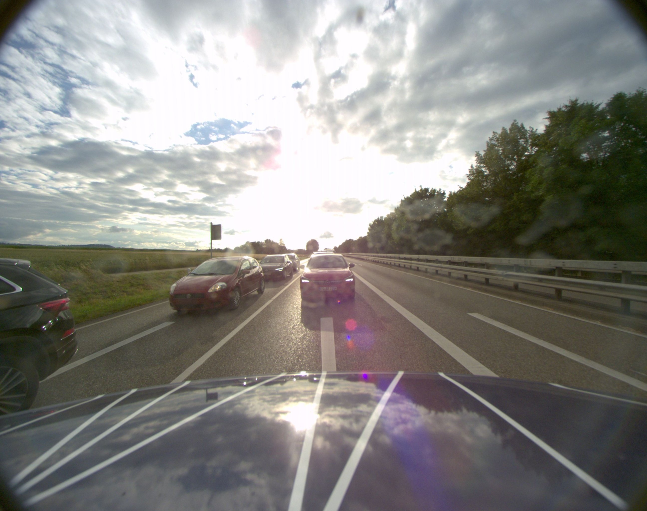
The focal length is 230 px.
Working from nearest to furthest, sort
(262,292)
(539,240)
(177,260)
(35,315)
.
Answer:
(35,315) → (262,292) → (539,240) → (177,260)

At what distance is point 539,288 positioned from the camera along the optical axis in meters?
6.08

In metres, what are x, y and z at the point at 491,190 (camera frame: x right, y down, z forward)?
(15.93, -6.42, 21.67)

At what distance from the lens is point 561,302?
658 cm

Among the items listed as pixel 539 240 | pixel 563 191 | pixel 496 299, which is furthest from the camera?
pixel 539 240

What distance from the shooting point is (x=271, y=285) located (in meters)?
11.9

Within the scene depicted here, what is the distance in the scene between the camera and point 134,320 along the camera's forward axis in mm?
6075

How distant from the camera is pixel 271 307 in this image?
693 centimetres

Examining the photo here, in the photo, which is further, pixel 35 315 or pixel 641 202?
pixel 641 202

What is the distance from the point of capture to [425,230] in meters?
39.5

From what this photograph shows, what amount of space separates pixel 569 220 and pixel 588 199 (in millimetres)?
4284

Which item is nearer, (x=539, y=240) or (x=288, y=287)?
(x=288, y=287)

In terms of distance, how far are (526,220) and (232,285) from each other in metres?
22.2

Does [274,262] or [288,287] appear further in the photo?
[274,262]

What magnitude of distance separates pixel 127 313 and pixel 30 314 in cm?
567

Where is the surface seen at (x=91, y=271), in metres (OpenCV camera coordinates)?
(-14.35, 0.83, 13.96)

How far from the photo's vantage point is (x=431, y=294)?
8353 millimetres

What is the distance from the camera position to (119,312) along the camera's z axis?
6.75m

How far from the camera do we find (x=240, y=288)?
6636 mm

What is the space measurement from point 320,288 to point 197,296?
3.22 metres

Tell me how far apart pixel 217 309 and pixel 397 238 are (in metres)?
51.0

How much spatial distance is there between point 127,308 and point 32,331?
6469 millimetres

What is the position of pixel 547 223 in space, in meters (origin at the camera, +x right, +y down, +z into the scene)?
(17.16, -2.67, 17.50)
